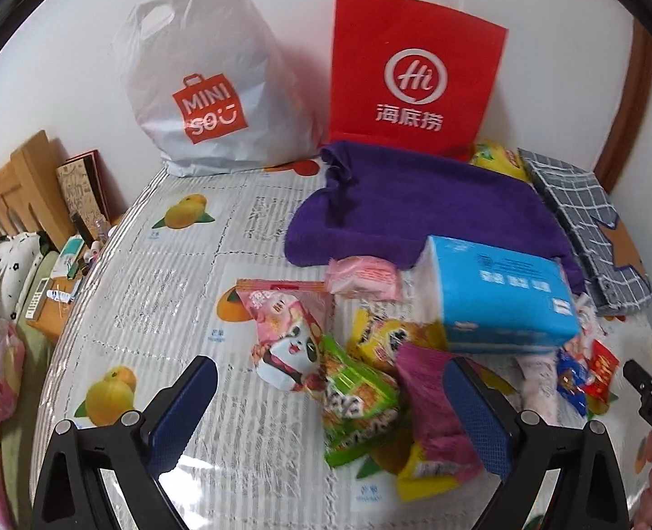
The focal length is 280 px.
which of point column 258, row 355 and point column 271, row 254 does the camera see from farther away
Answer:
Point column 271, row 254.
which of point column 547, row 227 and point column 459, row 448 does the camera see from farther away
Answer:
Point column 547, row 227.
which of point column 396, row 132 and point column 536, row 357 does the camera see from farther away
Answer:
Point column 396, row 132.
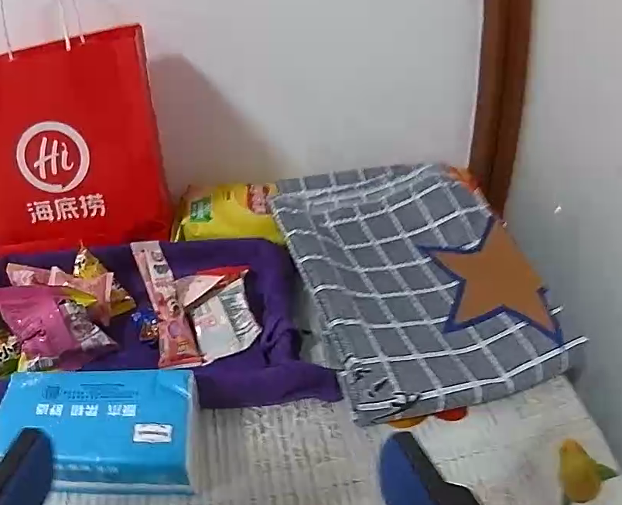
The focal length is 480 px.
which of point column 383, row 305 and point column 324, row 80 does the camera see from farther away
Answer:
Point column 324, row 80.
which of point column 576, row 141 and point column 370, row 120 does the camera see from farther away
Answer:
Point column 370, row 120.
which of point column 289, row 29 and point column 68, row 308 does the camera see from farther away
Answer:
Point column 289, row 29.
